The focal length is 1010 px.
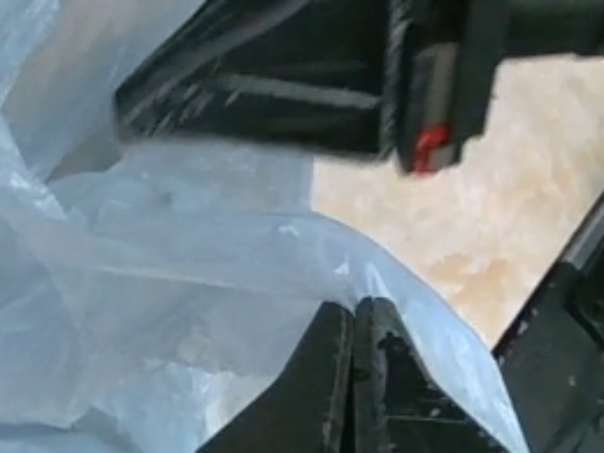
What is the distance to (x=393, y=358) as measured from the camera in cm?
11.5

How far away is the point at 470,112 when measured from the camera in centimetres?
26.8

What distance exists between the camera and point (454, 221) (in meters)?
0.51

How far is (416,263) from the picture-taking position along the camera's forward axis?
0.49 m

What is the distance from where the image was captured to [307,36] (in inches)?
10.71

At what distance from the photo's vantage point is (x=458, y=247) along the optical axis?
505 mm

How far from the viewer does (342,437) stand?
0.312 ft

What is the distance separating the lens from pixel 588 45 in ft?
0.90

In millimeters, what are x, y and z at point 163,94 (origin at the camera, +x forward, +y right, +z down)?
(292, -40, -38)

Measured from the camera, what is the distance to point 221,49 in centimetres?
27.9
